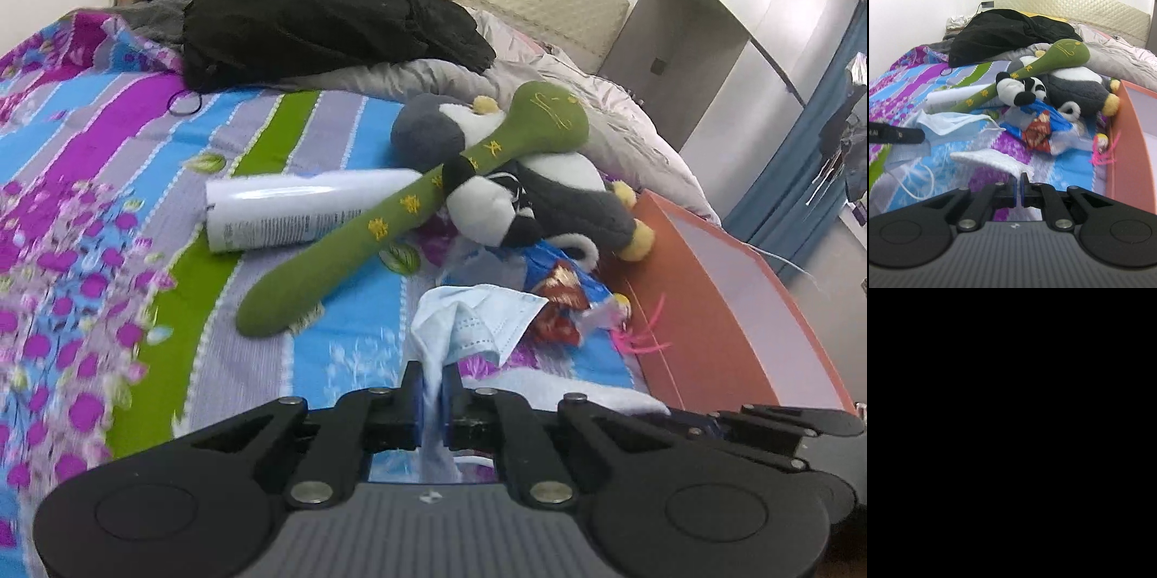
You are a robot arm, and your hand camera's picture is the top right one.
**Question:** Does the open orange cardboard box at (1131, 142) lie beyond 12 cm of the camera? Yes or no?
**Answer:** yes

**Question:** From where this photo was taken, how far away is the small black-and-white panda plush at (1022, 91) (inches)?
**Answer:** 11.5 in

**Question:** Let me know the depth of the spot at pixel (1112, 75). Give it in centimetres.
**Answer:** 49.1 cm

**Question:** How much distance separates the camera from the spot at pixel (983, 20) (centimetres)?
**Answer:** 55.4 cm

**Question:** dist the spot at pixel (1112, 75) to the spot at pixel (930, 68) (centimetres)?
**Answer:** 72.3 cm

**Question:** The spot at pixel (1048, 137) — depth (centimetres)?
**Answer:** 27.1 cm

